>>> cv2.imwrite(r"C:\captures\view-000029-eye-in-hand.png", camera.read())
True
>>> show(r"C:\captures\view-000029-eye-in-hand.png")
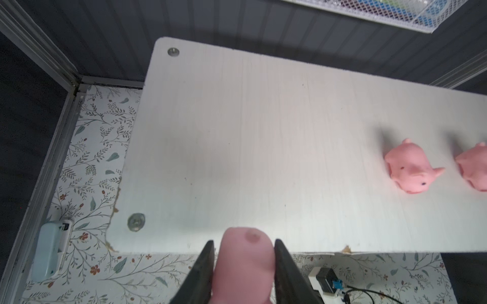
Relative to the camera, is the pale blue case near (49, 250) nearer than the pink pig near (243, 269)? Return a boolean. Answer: False
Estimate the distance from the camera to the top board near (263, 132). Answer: 17.1 centimetres.
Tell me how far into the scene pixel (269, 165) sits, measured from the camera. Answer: 16.0 centimetres.
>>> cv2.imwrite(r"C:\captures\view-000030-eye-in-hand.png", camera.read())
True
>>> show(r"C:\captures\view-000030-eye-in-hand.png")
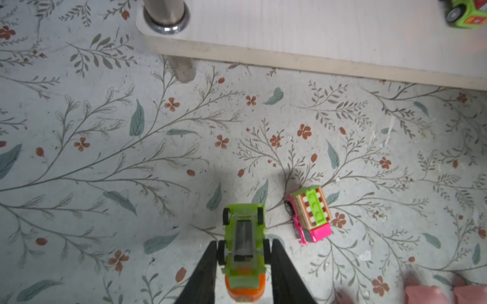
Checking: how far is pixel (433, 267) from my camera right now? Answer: 19.0 centimetres.
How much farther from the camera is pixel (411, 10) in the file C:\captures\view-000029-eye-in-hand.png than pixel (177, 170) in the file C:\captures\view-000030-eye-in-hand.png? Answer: 10.7 centimetres.
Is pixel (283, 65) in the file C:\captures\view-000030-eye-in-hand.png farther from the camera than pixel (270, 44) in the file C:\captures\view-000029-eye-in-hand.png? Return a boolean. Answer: False
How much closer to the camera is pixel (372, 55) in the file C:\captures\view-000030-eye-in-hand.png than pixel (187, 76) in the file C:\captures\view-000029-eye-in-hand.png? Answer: 3.4 centimetres.
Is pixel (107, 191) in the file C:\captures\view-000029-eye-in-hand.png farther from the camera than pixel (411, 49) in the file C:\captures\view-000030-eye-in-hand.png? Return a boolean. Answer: True
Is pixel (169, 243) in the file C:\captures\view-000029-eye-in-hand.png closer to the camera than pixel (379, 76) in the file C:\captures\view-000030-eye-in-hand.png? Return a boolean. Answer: True
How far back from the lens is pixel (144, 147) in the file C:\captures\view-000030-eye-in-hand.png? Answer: 16.6 centimetres.
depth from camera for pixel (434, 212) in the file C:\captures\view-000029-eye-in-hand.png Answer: 17.7 centimetres.
